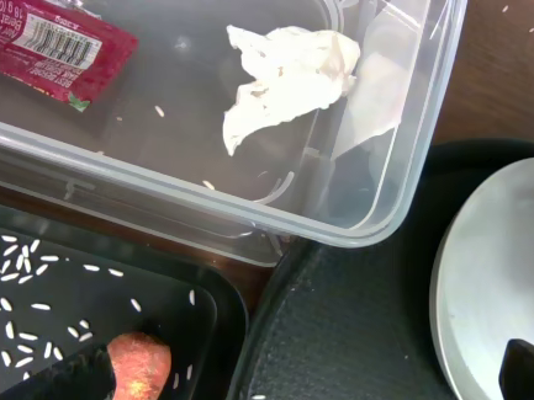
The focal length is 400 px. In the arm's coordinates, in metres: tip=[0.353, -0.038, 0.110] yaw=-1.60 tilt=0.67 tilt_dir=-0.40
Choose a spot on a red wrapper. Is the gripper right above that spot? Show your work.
Red wrapper: pixel (33, 38)
Where the gripper would land: (247, 324)
Gap right in the picture ≈ -0.106 m
Gap up in the picture ≈ 0.130 m
Picture right, in the arm's axes = (cos(yaw), sin(yaw)) = (cos(-1.60), sin(-1.60)) = (-0.029, -1.000)
Picture up, in the arm's axes = (-sin(yaw), cos(yaw)) = (1.000, -0.029)
Move = gap right × picture right + gap up × picture up = -0.106 × (-0.029, -1.000) + 0.130 × (1.000, -0.029) = (0.133, 0.102) m
Goal = tip + move = (0.353, -0.038) + (0.133, 0.102) = (0.486, 0.064) m
Length of the move = √(0.133² + 0.102²) = 0.168 m
Lined up (within 0.02 m)? 0.168 ≥ 0.02, so no
